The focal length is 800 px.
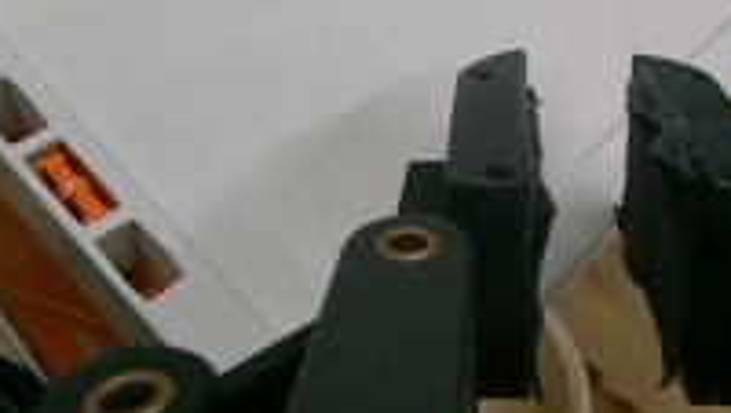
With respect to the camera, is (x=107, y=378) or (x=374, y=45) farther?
(x=374, y=45)

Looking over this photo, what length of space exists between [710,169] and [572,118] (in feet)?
0.109

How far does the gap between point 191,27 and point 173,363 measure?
52mm

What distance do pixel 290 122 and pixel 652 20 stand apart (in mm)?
64

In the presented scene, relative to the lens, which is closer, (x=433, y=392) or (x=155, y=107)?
(x=433, y=392)

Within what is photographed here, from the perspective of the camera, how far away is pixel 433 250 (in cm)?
7.0

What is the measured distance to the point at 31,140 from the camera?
0.090 metres

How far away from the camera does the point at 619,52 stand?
0.114m

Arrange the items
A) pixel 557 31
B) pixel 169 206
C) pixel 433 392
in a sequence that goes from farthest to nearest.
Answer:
1. pixel 557 31
2. pixel 169 206
3. pixel 433 392

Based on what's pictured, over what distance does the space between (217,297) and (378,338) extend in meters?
0.027

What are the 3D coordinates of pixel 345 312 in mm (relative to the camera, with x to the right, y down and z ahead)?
(-1, 8, 65)

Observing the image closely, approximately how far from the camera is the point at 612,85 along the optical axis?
0.358 feet

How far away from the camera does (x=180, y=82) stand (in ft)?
0.322

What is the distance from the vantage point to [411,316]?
64mm

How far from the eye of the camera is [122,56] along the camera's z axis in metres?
0.099

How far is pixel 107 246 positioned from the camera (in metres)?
0.086

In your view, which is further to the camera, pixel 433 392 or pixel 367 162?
pixel 367 162

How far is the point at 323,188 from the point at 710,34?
0.072m

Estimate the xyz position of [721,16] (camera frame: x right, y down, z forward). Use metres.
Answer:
(0.061, -0.032, 0.126)

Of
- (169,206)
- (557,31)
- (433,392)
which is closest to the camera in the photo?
(433,392)

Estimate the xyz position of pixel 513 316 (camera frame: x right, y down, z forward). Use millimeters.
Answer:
(14, 10, 75)

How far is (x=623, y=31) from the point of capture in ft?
0.388

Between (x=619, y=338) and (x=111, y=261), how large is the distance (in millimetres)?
205
